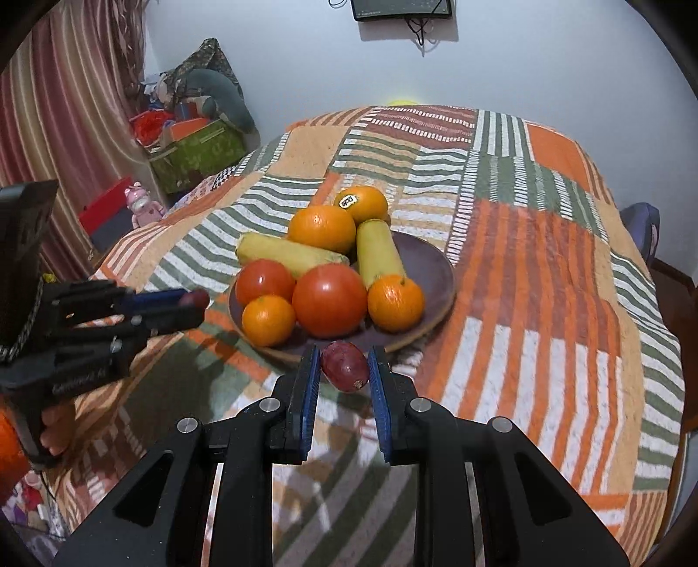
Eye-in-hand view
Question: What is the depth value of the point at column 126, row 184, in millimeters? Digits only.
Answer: 731

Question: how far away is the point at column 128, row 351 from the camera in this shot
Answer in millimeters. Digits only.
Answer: 103

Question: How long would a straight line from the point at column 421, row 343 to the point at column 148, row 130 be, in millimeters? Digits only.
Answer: 1782

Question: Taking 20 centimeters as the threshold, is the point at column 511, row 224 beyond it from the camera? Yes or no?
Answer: Yes.

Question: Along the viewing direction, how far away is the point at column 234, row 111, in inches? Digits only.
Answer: 46.2

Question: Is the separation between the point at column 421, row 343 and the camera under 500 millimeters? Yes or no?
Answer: Yes.

